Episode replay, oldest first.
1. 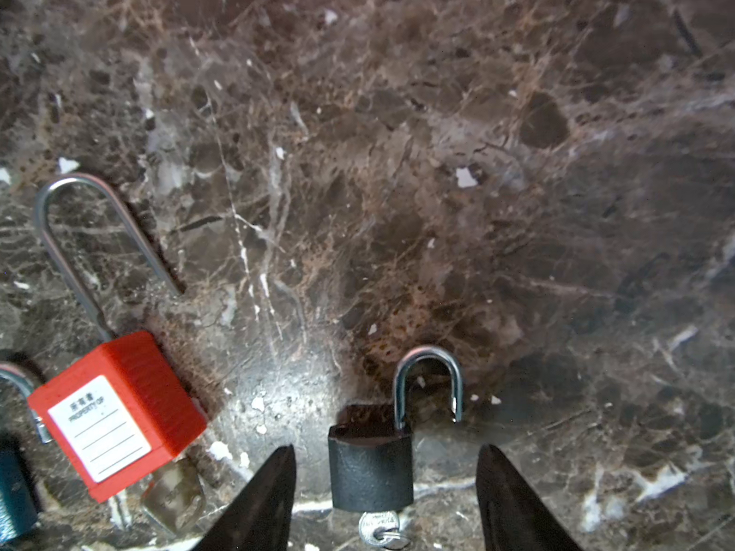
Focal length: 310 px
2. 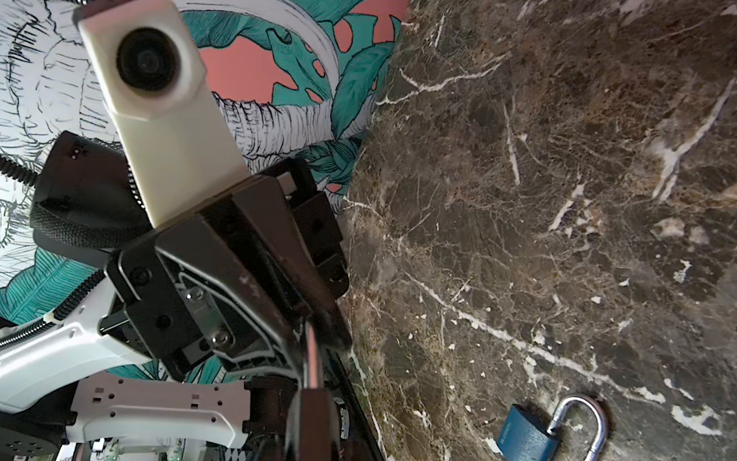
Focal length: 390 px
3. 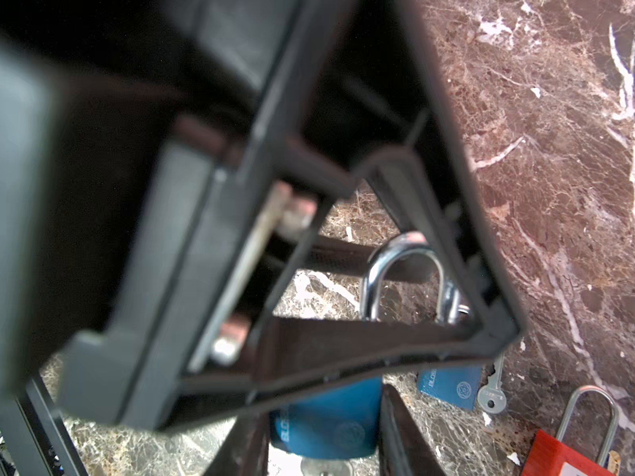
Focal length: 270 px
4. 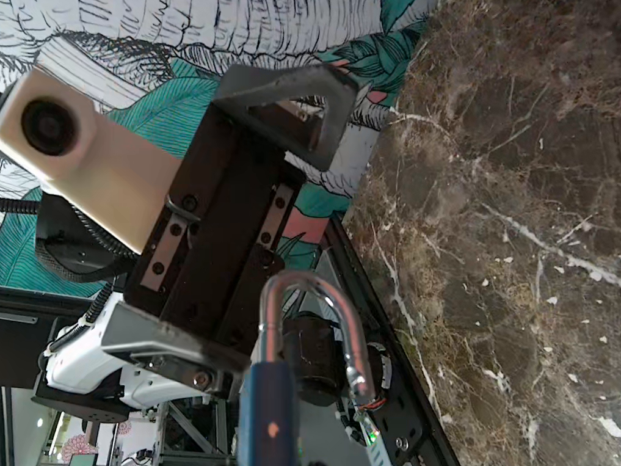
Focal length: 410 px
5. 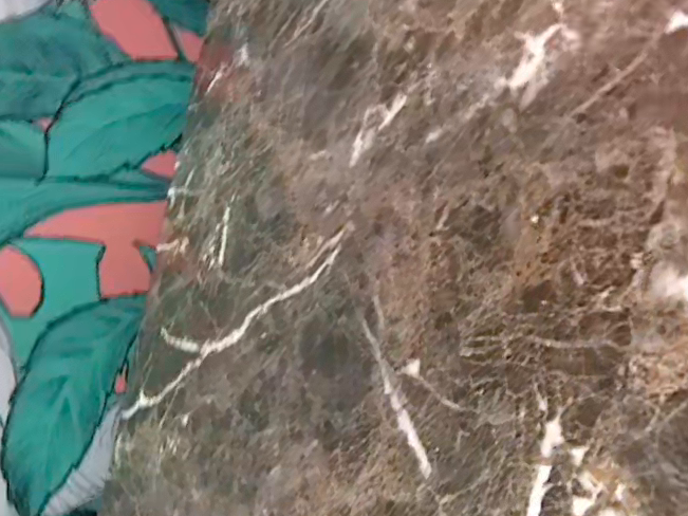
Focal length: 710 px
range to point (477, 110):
0.283 metres
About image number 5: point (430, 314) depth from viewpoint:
0.268 metres
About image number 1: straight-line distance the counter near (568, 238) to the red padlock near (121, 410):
0.167 metres
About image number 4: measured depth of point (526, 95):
0.405 metres
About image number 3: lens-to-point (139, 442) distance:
0.195 metres
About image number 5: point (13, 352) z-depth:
0.582 metres
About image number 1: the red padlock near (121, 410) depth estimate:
0.111 metres
